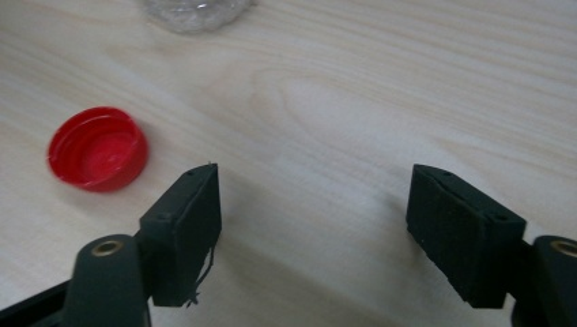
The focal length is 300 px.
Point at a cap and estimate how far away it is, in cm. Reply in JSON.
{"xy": [98, 147], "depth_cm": 11.8}
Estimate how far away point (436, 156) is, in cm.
11.5
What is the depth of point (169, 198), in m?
0.07
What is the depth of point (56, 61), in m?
0.14
